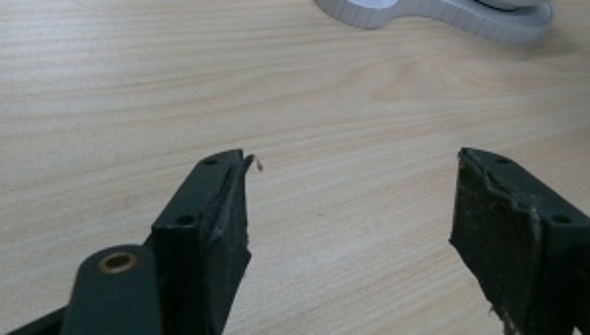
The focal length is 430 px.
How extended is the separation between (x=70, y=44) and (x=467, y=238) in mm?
192

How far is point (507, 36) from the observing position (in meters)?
0.33

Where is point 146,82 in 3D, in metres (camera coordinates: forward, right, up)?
(0.201, -0.068, 0.039)

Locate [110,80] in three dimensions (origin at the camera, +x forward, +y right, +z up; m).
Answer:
(0.196, -0.082, 0.039)

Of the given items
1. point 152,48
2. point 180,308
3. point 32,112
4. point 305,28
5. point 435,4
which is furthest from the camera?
point 435,4

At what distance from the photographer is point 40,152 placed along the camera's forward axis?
0.544ft

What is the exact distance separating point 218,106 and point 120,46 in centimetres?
5.7

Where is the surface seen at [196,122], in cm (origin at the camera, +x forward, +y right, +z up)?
(19.5, -4.4, 2.0)

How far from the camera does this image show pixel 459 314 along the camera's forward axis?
0.17 m

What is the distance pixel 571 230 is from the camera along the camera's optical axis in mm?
68

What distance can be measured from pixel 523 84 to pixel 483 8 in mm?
71

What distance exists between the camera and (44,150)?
0.17m

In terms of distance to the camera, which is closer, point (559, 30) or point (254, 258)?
point (254, 258)

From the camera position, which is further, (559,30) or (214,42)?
(559,30)

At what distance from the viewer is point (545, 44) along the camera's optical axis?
13.91 inches

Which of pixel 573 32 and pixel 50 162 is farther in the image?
pixel 573 32

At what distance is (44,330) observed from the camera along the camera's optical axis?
0.07m

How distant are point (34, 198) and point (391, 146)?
15.7cm

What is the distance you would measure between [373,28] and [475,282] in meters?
0.18

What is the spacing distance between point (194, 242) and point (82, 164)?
0.12 m

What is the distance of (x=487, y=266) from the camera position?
87 mm

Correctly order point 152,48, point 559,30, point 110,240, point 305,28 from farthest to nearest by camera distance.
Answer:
point 559,30
point 305,28
point 152,48
point 110,240

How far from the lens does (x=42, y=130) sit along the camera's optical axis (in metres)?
0.17
